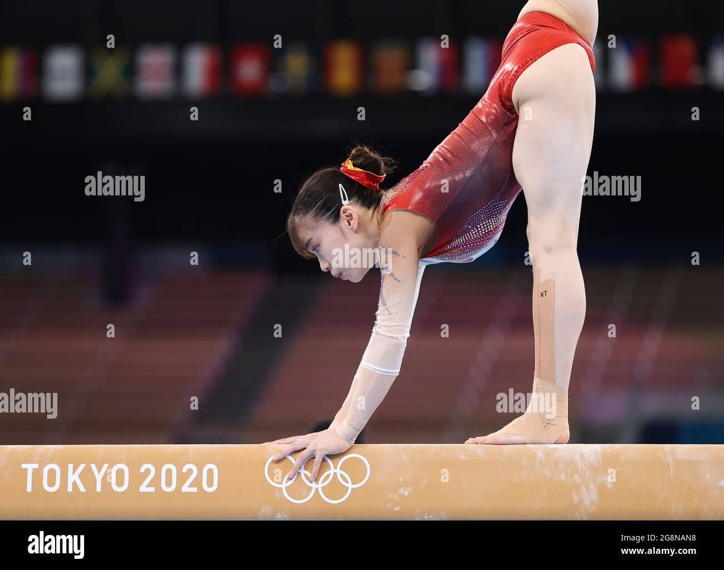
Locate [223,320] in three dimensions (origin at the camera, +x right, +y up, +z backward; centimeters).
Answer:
(-167, -43, -2067)

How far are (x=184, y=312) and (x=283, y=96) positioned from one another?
15.0 ft

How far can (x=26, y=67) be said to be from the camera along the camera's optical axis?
17.7 metres

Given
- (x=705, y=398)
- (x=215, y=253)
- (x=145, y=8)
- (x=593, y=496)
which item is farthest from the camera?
(x=215, y=253)

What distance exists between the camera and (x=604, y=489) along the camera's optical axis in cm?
470

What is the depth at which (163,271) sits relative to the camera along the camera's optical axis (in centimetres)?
2278

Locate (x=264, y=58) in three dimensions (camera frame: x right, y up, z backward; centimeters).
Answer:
(-100, 231, -1744)

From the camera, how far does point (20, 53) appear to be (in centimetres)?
1773

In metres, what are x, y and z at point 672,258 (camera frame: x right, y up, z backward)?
(3.83, 0.33, -21.11)

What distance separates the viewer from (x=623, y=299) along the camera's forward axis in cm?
2033

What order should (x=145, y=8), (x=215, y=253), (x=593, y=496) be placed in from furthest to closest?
(x=215, y=253) → (x=145, y=8) → (x=593, y=496)

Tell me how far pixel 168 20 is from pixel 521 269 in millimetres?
5720

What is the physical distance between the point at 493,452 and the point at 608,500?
0.34m

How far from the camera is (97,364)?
19.0m

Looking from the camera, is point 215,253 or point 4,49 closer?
point 4,49

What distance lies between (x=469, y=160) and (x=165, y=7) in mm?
14144

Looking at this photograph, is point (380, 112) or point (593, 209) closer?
point (380, 112)

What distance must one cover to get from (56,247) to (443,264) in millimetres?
5067

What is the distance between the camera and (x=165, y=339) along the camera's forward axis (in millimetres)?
20016

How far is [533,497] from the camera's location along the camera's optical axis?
4.72 m

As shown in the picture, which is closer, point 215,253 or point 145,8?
point 145,8

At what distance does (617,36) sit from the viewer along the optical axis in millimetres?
16828

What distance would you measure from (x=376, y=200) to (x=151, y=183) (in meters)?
15.5
